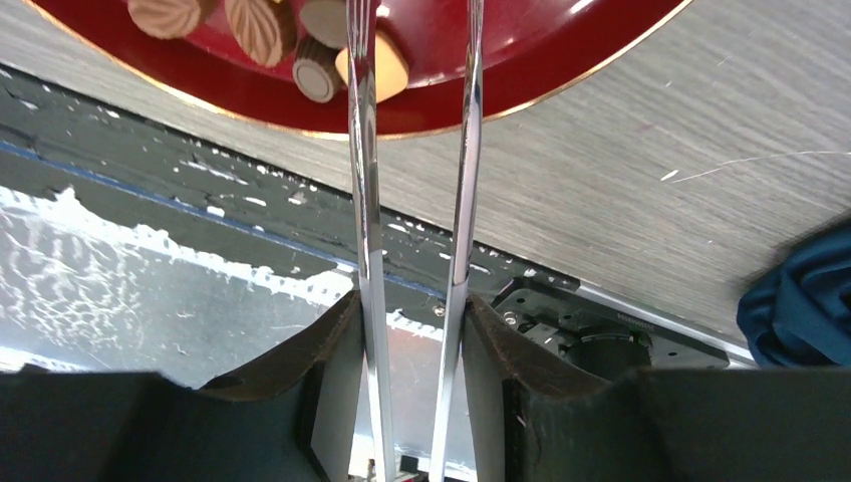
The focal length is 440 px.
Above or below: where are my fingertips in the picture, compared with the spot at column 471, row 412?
Above

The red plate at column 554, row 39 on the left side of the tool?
No

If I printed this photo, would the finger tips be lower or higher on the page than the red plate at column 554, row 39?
Lower

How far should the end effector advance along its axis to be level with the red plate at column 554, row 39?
About 4 inches

